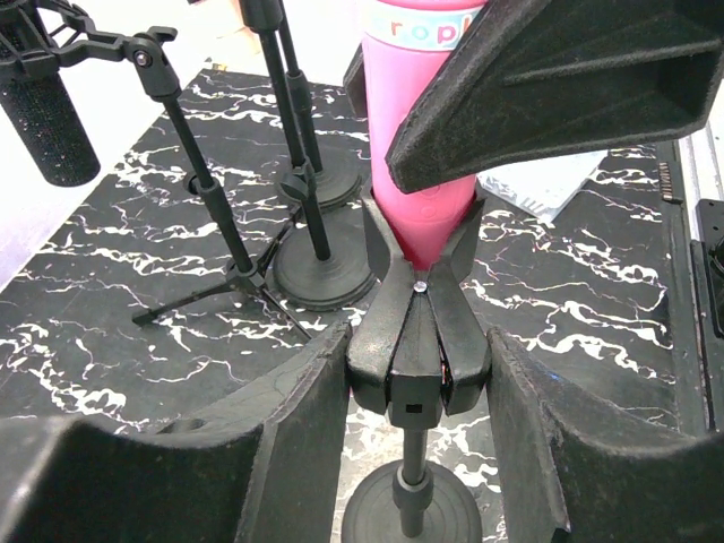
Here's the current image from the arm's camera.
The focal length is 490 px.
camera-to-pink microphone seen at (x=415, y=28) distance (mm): 106
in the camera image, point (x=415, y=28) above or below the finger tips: above
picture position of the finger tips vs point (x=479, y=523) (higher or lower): higher
